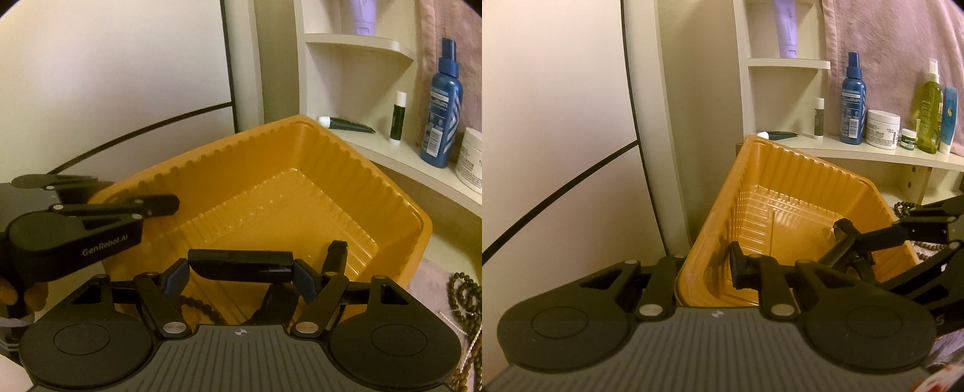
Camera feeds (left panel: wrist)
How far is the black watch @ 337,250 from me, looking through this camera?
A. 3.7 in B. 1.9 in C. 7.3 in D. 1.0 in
C. 7.3 in
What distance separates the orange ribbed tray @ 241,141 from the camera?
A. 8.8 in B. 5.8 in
A. 8.8 in
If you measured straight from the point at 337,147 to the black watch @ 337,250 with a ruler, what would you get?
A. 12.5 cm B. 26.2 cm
A. 12.5 cm
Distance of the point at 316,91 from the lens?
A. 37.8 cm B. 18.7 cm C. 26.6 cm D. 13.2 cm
C. 26.6 cm
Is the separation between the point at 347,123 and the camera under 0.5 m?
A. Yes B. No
A. Yes
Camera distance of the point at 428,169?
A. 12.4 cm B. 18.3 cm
B. 18.3 cm
